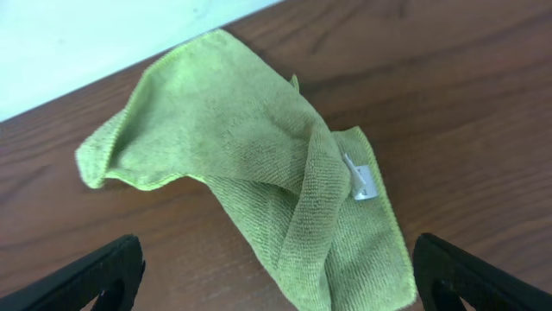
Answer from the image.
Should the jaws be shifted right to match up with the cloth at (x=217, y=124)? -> no
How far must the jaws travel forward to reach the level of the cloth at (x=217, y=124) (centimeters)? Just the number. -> 9.7
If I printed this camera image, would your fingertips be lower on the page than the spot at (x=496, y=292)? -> no
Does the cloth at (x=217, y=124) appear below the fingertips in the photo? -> no
